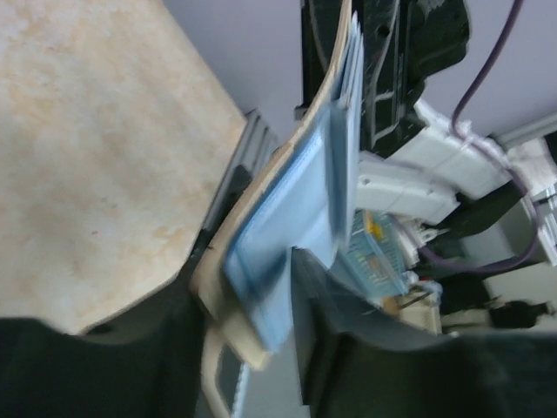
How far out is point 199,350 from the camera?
0.352 feet

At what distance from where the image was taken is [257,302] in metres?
0.139

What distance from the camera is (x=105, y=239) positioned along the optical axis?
1.078 feet

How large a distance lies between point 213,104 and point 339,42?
503 mm

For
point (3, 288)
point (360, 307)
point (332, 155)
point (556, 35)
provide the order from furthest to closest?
point (556, 35), point (3, 288), point (332, 155), point (360, 307)

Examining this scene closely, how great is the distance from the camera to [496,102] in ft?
2.358

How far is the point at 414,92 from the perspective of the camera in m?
0.378

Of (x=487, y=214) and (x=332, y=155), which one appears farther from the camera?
(x=487, y=214)

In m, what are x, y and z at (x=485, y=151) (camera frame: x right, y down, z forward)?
(0.255, -0.071, 0.479)

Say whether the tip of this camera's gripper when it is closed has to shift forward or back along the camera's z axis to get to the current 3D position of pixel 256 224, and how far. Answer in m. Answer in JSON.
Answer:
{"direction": "back", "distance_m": 0.027}

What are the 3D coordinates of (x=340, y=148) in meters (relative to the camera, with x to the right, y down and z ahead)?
(0.024, -0.024, 0.151)

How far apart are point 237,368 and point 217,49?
0.563m

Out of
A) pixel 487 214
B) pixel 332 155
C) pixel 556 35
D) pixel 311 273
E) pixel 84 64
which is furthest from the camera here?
pixel 556 35

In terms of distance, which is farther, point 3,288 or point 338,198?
point 3,288

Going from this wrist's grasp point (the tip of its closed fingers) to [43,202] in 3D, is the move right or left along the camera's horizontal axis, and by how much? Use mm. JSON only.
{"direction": "left", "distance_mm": 179}

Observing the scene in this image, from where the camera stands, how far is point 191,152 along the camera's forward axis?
508 millimetres

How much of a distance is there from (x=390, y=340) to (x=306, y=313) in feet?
0.144

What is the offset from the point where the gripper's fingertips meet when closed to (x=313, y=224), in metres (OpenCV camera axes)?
(0.024, -0.013, 0.012)

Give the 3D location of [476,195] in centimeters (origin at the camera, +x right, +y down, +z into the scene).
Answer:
(25.9, -1.8, 50.9)

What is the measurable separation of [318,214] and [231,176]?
1.395 ft

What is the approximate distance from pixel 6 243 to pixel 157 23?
0.441 meters

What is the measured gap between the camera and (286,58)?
707mm

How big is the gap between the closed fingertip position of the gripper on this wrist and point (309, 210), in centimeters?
2.9

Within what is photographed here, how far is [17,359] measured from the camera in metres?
0.031

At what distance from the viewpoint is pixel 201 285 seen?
11.0cm

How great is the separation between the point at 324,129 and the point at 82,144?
0.292 m

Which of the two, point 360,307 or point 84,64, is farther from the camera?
point 84,64
